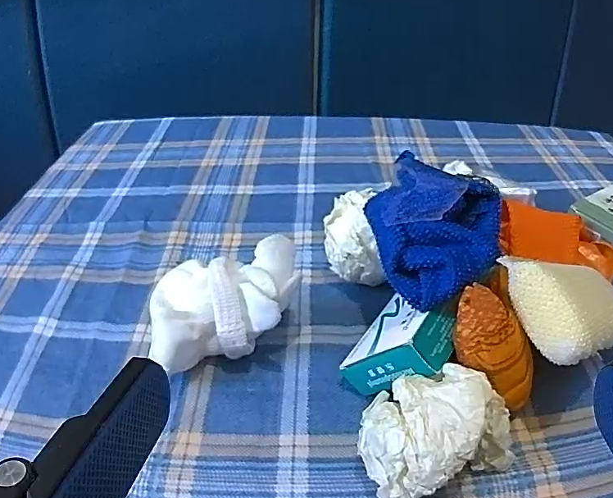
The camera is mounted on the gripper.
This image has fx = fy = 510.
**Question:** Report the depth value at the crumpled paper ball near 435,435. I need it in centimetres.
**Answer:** Around 16.3 cm.

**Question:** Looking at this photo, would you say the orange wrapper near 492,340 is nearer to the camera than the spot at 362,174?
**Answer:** Yes.

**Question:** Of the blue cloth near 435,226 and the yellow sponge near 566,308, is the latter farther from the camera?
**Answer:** No.

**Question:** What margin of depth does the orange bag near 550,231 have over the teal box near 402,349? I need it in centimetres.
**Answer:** Around 7.6 cm.

